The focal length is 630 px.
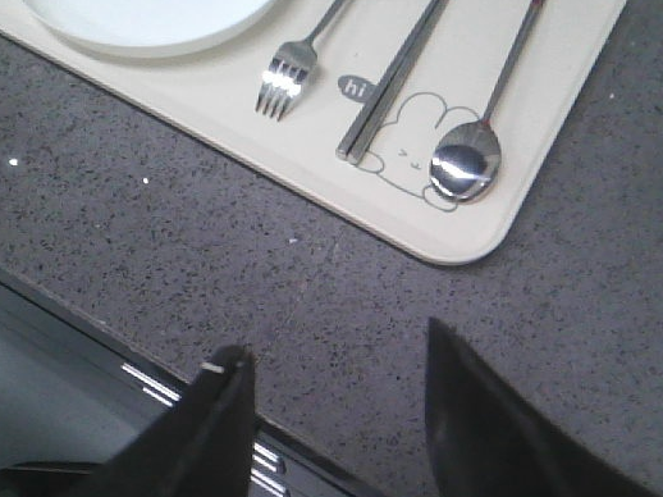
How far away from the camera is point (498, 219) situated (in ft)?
1.115

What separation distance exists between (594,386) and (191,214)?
0.721ft

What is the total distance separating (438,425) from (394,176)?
25.5 centimetres

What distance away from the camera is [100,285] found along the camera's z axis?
0.319 metres

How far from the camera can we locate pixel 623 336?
1.044 ft

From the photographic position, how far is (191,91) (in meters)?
0.370

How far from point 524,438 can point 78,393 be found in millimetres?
1177

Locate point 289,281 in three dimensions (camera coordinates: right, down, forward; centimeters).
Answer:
(-2.1, 1.7, 32.4)

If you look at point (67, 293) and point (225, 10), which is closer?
point (67, 293)

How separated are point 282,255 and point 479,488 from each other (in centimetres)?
25.0

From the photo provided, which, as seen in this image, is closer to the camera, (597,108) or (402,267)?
(402,267)

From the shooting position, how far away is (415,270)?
1.080 feet

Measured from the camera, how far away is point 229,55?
1.258 feet

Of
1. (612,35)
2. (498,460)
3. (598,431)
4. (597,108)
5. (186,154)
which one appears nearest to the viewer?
(498,460)

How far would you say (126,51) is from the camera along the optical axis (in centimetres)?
36.3

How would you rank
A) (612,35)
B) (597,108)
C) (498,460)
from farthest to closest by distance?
(612,35), (597,108), (498,460)

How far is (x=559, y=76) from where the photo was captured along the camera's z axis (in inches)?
15.25

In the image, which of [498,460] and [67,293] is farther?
[67,293]

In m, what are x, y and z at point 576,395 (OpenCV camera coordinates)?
(0.116, 0.069, 0.305)

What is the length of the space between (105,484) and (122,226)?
0.277 m

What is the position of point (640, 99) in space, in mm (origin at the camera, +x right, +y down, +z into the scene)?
(189, -91, 384)

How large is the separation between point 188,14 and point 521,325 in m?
0.271

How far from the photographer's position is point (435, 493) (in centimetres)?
28.5
